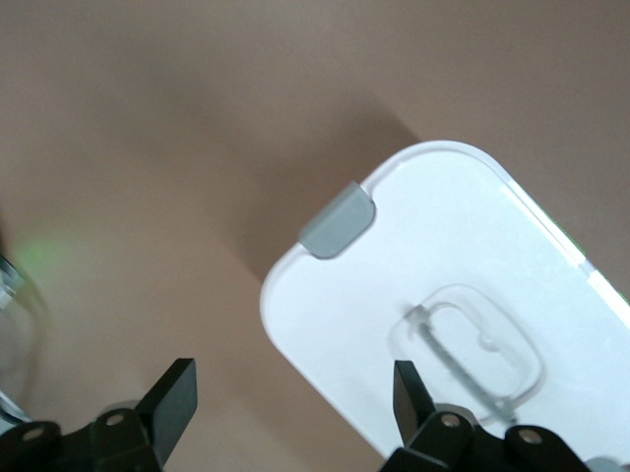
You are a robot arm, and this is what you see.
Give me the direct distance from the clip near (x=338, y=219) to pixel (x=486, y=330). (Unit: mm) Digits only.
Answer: 154
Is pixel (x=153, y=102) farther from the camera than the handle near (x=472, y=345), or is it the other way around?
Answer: pixel (x=153, y=102)
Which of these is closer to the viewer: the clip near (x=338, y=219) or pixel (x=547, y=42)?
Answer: clip near (x=338, y=219)
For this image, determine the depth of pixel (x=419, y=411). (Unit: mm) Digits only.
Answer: 116
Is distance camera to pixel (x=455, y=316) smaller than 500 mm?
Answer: Yes.
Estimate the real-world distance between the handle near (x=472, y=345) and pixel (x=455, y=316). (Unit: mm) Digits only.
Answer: 31
